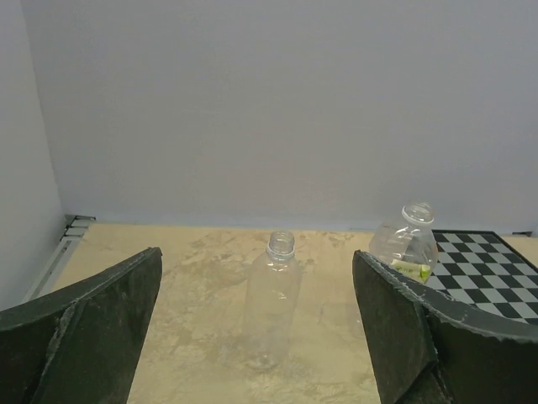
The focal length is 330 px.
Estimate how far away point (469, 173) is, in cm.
76.6
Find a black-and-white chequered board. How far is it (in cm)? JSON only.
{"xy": [479, 269], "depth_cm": 67.0}
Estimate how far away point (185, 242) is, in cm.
65.3
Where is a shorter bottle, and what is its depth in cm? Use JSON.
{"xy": [275, 275], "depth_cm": 36.5}
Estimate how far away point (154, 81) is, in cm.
58.1
